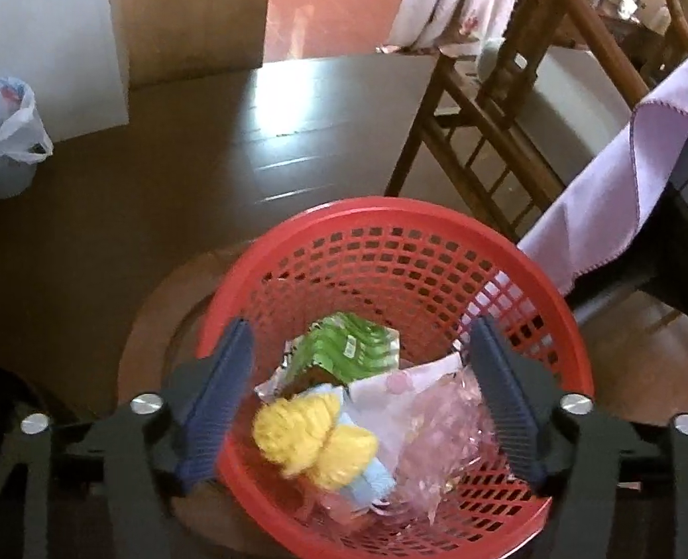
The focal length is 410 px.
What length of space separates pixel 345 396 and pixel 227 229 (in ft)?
2.448

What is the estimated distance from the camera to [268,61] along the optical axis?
1470mm

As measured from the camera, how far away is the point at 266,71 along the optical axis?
1251 mm

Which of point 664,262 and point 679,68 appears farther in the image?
point 664,262

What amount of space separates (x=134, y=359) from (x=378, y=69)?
4.587 feet

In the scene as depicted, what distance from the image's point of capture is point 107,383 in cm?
66.1

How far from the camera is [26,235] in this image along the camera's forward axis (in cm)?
74.7

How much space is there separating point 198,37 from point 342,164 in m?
0.711

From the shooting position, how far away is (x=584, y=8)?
344mm

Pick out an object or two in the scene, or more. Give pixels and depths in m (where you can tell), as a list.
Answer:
- yellow foam fruit net (312, 435)
- red mesh basket (494, 258)
- green wrapper (352, 342): 0.273 m
- wooden chair (521, 73): 0.482 m

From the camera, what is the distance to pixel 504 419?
0.089 meters

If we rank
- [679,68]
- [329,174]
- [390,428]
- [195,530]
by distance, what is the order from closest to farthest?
[679,68] < [390,428] < [195,530] < [329,174]

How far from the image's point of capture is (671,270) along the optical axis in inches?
8.85

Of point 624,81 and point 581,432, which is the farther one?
point 624,81

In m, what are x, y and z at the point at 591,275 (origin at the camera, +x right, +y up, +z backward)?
(0.200, -0.003, -0.289)

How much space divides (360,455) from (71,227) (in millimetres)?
899

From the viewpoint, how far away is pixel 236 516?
290mm

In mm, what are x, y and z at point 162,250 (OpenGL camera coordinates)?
(-395, 52, -828)
